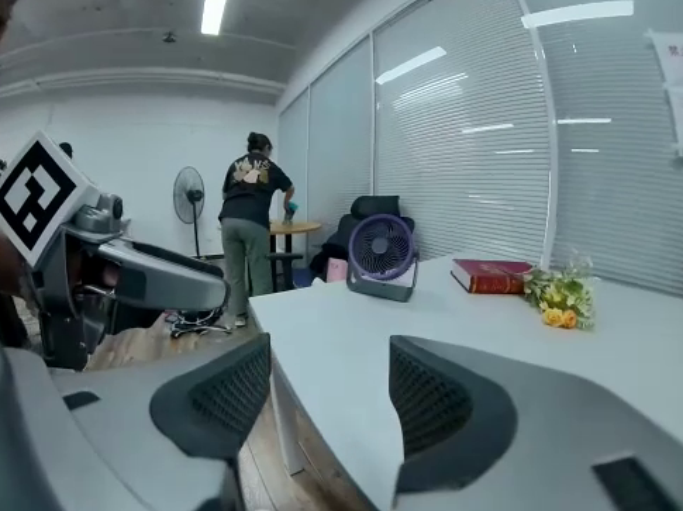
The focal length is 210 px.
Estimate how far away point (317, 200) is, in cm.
230.1
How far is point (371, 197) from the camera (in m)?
1.395
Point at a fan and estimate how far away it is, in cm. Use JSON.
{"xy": [380, 256], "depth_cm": 48.4}
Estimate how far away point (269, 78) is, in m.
3.001
